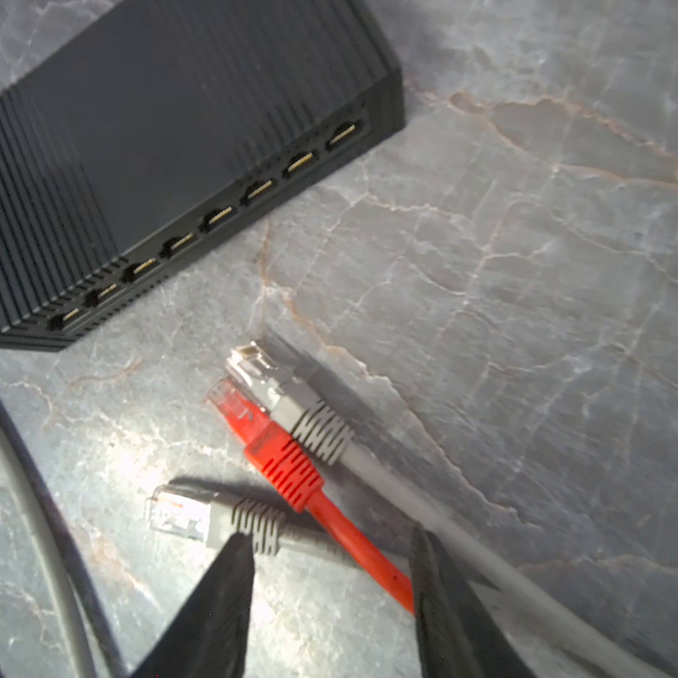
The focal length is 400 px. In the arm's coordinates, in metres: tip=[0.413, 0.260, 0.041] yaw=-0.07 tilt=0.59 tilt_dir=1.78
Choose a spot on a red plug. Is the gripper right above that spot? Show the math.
Red plug: at (275, 453)
Going straight down, the gripper lands at: (333, 534)
Gap right in the image ≈ -0.016 m
Gap up in the image ≈ 0.019 m
Image right, in the arm's axes = (cos(yaw), sin(yaw)) = (cos(-0.07), sin(-0.07)) = (0.998, -0.070)
Image up, in the arm's axes = (-sin(yaw), cos(yaw)) = (0.070, 0.998)
Move = gap right × image right + gap up × image up = -0.016 × (0.998, -0.070) + 0.019 × (0.070, 0.998) = (-0.015, 0.020) m
New position = tip + move = (0.413, 0.260) + (-0.015, 0.020) = (0.398, 0.280) m
Distance to move = √((-0.015)² + 0.020²) = 0.025 m
Lined up (within 0.02 m)? 0.025 ≥ 0.02, so no
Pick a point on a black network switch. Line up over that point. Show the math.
Black network switch: at (215, 95)
Going straight down, the gripper lands at: (333, 534)
Gap right in the image ≈ -0.030 m
Gap up in the image ≈ 0.111 m
Image right, in the arm's axes = (cos(yaw), sin(yaw)) = (cos(-0.07), sin(-0.07)) = (0.998, -0.070)
Image up, in the arm's axes = (-sin(yaw), cos(yaw)) = (0.070, 0.998)
Move = gap right × image right + gap up × image up = -0.030 × (0.998, -0.070) + 0.111 × (0.070, 0.998) = (-0.022, 0.113) m
New position = tip + move = (0.413, 0.260) + (-0.022, 0.113) = (0.391, 0.373) m
Distance to move = √((-0.022)² + 0.113²) = 0.115 m
Lined up before the move (within 0.02 m)? 0.115 ≥ 0.02, so no
